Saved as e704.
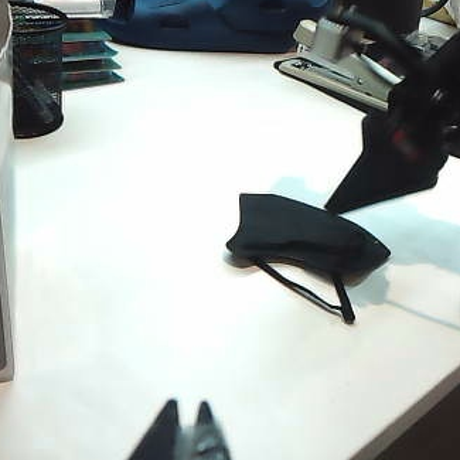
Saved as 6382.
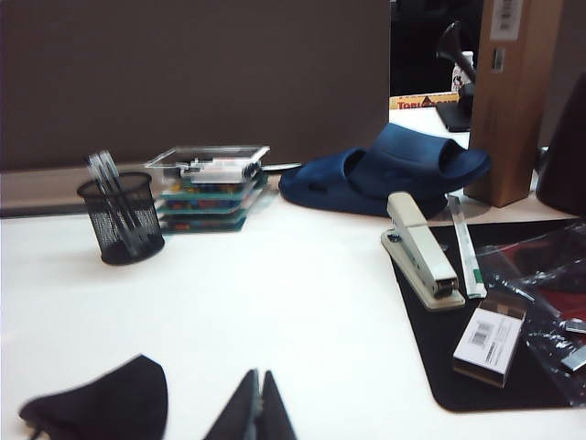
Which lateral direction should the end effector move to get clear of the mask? right
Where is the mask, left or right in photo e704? right
